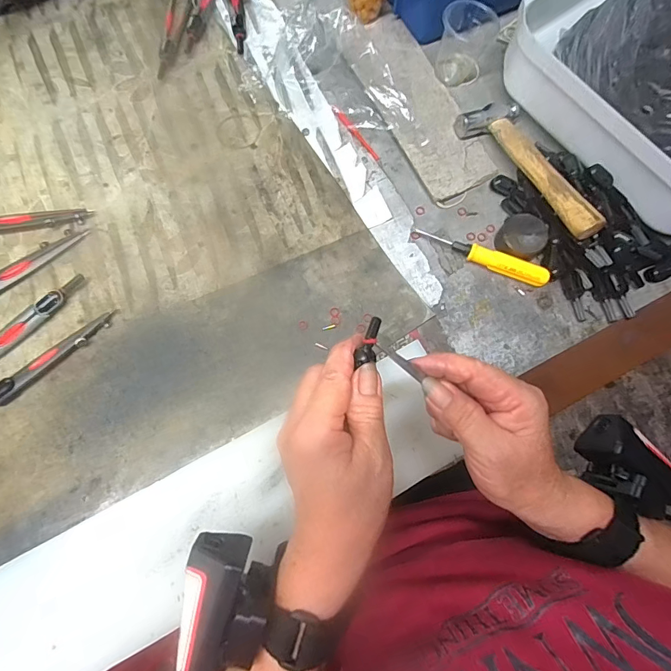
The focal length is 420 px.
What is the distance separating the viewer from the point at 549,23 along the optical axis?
1.473 ft

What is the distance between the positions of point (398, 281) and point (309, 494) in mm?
204

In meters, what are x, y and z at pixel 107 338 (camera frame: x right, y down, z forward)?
(-0.186, 0.002, 0.339)

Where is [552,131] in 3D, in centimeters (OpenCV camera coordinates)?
(20.0, -18.8, 39.2)

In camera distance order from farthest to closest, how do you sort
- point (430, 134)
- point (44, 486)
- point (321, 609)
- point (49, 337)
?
point (430, 134)
point (49, 337)
point (44, 486)
point (321, 609)

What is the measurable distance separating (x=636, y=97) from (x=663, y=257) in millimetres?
130

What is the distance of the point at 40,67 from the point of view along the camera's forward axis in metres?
0.406

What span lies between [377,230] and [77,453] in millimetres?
304

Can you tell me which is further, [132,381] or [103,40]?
[103,40]

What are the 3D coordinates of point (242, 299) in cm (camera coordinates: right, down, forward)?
(-7.9, -3.0, 35.5)

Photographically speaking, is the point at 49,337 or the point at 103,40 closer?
the point at 49,337

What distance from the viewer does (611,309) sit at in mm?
361

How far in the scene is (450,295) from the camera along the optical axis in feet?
1.190

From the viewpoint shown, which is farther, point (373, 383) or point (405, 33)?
point (405, 33)

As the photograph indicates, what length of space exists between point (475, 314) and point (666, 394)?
978 millimetres

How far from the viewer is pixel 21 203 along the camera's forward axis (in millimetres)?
368

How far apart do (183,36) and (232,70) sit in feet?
0.195

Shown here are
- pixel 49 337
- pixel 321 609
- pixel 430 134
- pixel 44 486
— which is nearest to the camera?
pixel 321 609

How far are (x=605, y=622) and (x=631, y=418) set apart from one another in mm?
1010

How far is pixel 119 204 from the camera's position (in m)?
0.372

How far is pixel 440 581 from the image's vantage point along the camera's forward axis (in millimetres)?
268

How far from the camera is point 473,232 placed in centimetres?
38.0

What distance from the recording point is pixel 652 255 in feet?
1.190
